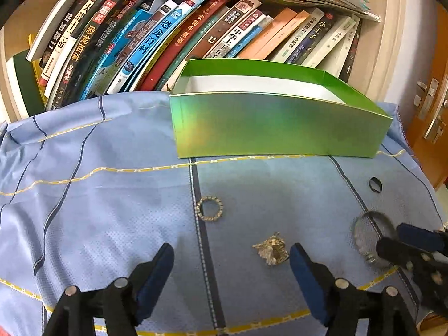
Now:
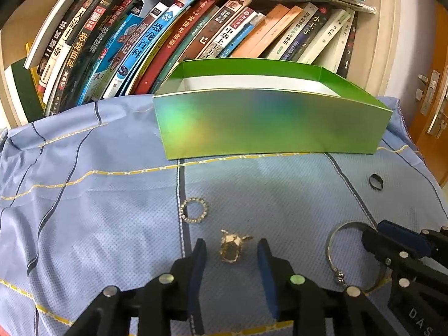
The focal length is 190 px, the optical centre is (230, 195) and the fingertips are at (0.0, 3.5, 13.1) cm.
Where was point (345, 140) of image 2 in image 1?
[347, 144]
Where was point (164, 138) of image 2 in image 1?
[177, 136]
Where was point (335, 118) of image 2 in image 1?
[338, 123]
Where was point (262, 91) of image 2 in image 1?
[272, 96]
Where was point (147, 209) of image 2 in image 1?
[162, 207]
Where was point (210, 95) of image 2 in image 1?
[223, 97]
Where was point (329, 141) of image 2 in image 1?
[332, 145]
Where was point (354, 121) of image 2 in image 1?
[356, 126]
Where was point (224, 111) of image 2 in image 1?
[236, 113]
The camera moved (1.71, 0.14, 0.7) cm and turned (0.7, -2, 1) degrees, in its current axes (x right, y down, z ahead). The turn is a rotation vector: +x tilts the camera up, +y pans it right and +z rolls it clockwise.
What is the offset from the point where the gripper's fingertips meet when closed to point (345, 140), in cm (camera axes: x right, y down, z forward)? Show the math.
Same point in image 1: (347, 144)
Lens distortion: too large to triangulate
Depth ≈ 19.0 cm
Right of the camera ≈ 13.7 cm
Down from the camera ≈ -6.6 cm
Offset = (right, down, depth) − fingertips = (13.7, -6.6, 19.0) − (0.0, 3.5, 13.1) = (13.7, -10.1, 5.9) cm
If I closed now, would that point be between the fingertips? no
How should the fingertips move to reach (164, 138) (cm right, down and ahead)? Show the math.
Same point in image 1: (177, 136)
Lens distortion: too large to triangulate
Depth ≈ 16.9 cm
Right of the camera ≈ -6.4 cm
Down from the camera ≈ -5.6 cm
Offset = (right, down, depth) − fingertips = (-6.4, -5.6, 16.9) − (0.0, 3.5, 13.1) = (-6.4, -9.1, 3.8) cm
If I closed now, would that point be between the fingertips? no
